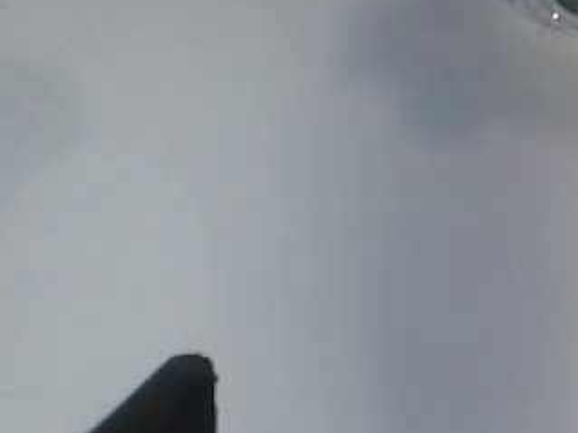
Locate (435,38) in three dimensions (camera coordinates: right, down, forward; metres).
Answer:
(0.049, -0.060, 0.296)

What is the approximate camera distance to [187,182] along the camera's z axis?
0.292 m

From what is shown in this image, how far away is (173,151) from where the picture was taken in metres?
0.291

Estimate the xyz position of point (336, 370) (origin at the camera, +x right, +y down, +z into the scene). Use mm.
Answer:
(16, 50, 294)

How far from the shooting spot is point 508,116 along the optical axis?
298mm

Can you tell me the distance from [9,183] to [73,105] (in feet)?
0.101

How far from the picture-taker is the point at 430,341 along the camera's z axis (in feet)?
0.971

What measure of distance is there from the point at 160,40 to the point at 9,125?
0.053 metres

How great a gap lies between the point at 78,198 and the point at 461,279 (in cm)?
12.6

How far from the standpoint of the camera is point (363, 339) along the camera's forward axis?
29.5 cm

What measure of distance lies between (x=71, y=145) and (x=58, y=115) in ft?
0.034

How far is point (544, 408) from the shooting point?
298 mm

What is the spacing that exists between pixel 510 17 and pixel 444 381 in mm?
126

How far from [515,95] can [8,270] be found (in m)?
0.173

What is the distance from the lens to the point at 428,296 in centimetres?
29.6

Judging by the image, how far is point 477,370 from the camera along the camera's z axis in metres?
0.297

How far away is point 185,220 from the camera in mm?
292

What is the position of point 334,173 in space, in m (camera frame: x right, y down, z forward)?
(0.015, -0.014, 0.294)
